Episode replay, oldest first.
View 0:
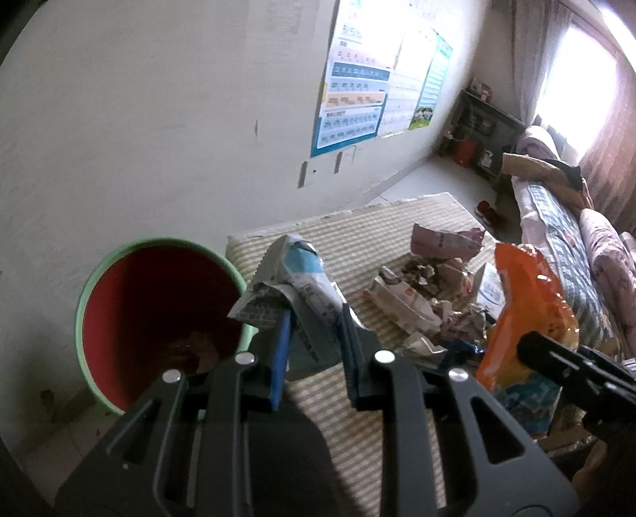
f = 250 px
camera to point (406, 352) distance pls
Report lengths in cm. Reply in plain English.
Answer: Depth: 23.8 cm.
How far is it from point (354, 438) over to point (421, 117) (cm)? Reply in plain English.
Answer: Close to 150.4 cm.
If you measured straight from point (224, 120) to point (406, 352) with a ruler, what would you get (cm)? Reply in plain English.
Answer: My estimate is 47.1 cm.
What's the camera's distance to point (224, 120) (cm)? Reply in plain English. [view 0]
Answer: It's about 39.1 cm away.
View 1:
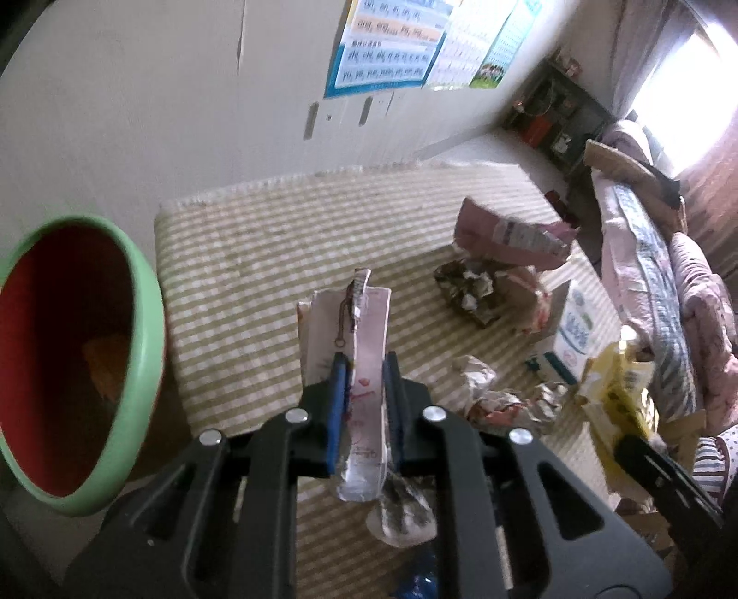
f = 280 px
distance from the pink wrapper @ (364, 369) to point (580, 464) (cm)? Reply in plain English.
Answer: roughly 28.0 cm
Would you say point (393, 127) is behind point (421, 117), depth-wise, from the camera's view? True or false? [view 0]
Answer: false
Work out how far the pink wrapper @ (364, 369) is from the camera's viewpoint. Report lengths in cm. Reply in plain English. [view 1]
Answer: I'd say 11.8 cm.
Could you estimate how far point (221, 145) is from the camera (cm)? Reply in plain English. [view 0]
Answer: It's 42.2 cm away.
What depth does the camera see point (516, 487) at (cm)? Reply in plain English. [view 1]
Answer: 5.1 cm from the camera.
